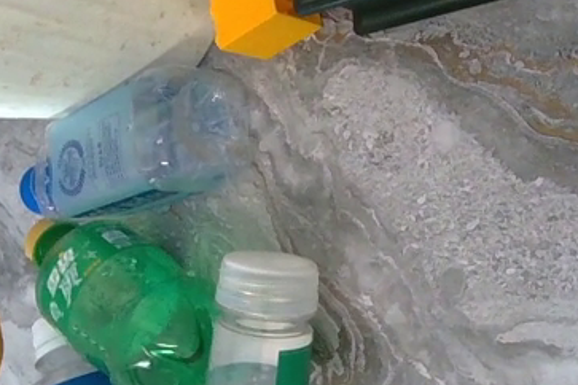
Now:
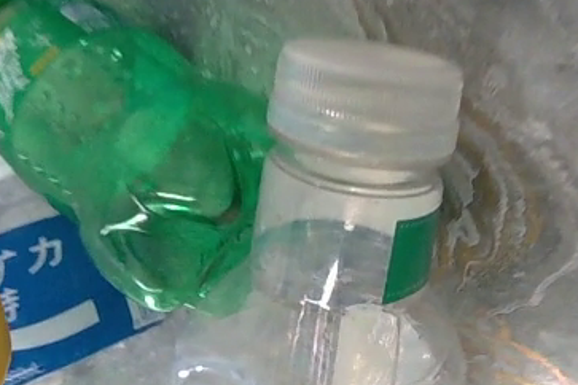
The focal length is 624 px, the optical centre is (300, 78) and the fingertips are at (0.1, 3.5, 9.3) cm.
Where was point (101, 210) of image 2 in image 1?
[123, 358]
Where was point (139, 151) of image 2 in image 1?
[146, 320]
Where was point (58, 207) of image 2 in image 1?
[94, 362]
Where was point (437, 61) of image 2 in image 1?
[306, 261]
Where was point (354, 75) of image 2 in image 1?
[259, 271]
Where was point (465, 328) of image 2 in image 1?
out of view
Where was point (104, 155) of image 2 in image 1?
[125, 324]
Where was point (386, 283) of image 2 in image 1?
out of view
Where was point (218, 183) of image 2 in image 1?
[190, 337]
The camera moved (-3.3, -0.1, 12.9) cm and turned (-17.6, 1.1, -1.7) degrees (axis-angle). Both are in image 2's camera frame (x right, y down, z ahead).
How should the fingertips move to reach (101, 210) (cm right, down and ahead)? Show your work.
In image 1: (123, 358)
Lens distortion: small
Corrected for the turn = (123, 358) rotated by (17.6, -1.1, 1.7) degrees = (120, 146)
Shift in y = 146 − 210 = -64 px
Pixels from centre = 146 − 78 = 68 px
Depth = (focal length × move down − pixels from centre × move ahead) ÷ shift = (624 × (-0.1) − 68 × 12.9) ÷ (-64) = (-62.4 − 877.2) ÷ (-64) = -939.6 ÷ (-64) = 14.7 cm
Right of the camera = (x − centre x) × depth ÷ focal length = (101 − 300) × 14.7 ÷ 624 = -4.7 cm
Down from the camera = (y − centre y) × depth ÷ focal length = (210 − 78) × 14.7 ÷ 624 = 3.1 cm
From the fingertips = (right, down, depth) − fingertips = (-4.7, 3.1, 14.7) − (0.1, 3.5, 9.3) = (-4.8, -0.4, 5.4) cm
Between the fingers? no
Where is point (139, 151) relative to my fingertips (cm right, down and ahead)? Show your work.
In image 1: (146, 320)
Lens distortion: small, but the shift is too small to rely on once the turn is undone
Depth by eye ≈ 15.3 cm
Right of the camera = (x − centre x) × depth ÷ focal length = (139 − 300) × 15.3 ÷ 624 = -3.9 cm
Down from the camera = (y − centre y) × depth ÷ focal length = (151 − 78) × 15.3 ÷ 624 = 1.8 cm
From the fingertips = (right, down, depth) − fingertips = (-3.9, 1.8, 15.3) − (0.1, 3.5, 9.3) = (-4.0, -1.7, 6.0) cm
Between the fingers? no
